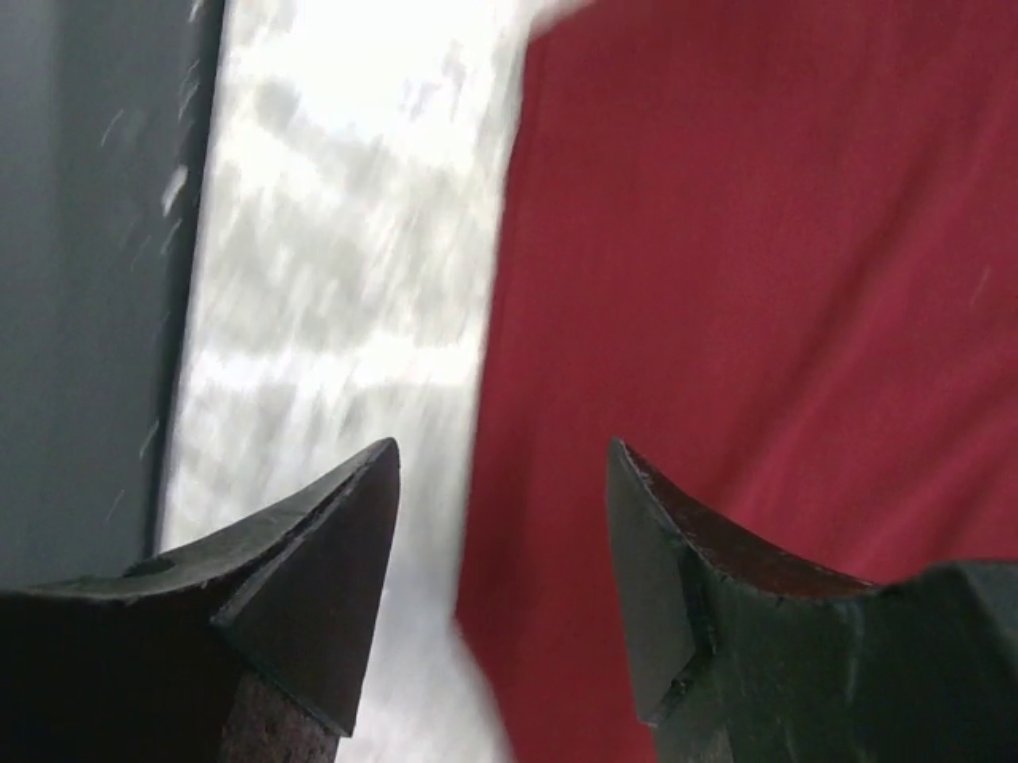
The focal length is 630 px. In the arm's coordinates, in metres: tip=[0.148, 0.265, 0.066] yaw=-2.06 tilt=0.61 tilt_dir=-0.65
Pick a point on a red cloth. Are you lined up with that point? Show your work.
Red cloth: pixel (757, 277)
Where the gripper would land if lowered vertically: (488, 387)
Gap right in the image ≈ 0.088 m
Gap up in the image ≈ 0.034 m
Image right, in the arm's axes = (cos(yaw), sin(yaw)) = (cos(-2.06), sin(-2.06)) = (-0.470, -0.883)
Image up, in the arm's axes = (-sin(yaw), cos(yaw)) = (0.883, -0.470)
Move = gap right × image right + gap up × image up = 0.088 × (-0.470, -0.883) + 0.034 × (0.883, -0.470) = (-0.011, -0.094) m
Goal = tip + move = (0.148, 0.265) + (-0.011, -0.094) = (0.137, 0.171) m
Distance to move = √((-0.011)² + (-0.094)²) = 0.095 m
Lined up (within 0.02 m)? 0.095 ≥ 0.02, so no
